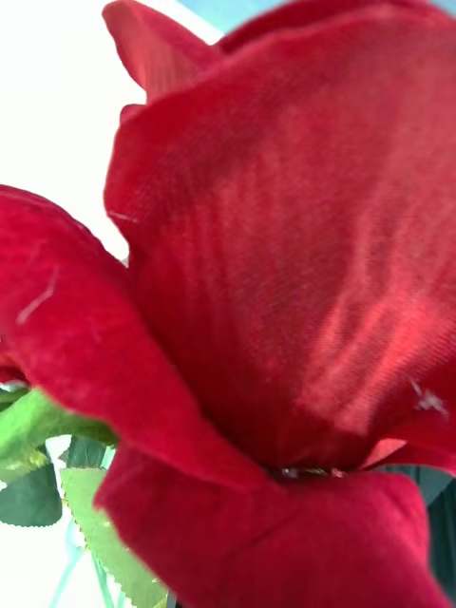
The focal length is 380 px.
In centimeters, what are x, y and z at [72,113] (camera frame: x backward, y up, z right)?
(-25.9, 13.4, -10.5)

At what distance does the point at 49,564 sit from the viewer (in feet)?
0.806

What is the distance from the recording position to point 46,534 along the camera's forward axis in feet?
0.799

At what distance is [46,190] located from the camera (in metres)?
0.250

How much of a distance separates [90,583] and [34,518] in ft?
0.313

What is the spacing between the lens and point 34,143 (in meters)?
0.247

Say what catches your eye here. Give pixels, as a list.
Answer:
- red bloom (276,285)

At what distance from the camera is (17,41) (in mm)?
242

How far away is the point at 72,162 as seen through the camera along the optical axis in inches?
10.20

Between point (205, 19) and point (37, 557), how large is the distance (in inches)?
16.73

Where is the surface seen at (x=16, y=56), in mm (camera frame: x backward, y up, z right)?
(-242, 163, -135)

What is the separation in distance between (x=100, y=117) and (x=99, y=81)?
1.03 inches

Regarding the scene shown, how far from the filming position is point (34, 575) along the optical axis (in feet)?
0.791

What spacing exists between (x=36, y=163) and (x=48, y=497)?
0.209 metres

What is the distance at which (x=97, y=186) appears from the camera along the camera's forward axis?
26.8cm
